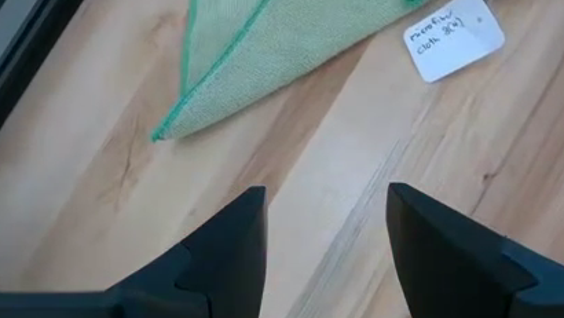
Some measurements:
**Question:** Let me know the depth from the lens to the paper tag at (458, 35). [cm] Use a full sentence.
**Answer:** The distance from the camera to the paper tag at (458, 35) is 25.8 centimeters.

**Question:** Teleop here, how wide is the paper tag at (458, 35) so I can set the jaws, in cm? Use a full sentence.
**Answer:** For the paper tag at (458, 35), the width is 5.1 centimeters.

